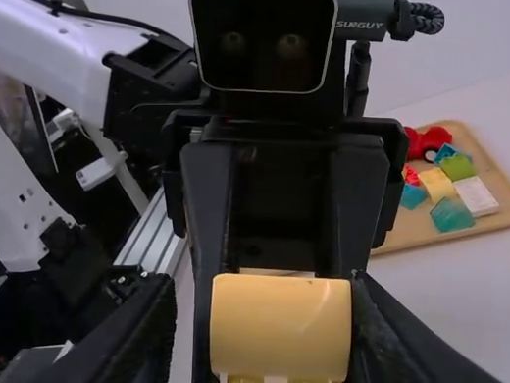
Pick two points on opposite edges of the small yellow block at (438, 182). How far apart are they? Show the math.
True size ≈ 3.3 cm
Edges: (426, 189), (448, 178)
Apparent size = √((448 - 426)² + (189 - 178)²) = 25 px
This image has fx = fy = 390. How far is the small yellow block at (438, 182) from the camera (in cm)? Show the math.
Distance = focal length · true size / apparent size = 390 · 3.3 / 25 = 51.5 cm
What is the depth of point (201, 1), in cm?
10.8
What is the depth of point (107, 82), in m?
0.23
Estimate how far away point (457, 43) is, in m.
0.71
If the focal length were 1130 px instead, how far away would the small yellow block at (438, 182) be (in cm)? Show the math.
Distance = focal length · true size / apparent size = 1130 · 3.3 / 25 = 149.2 cm
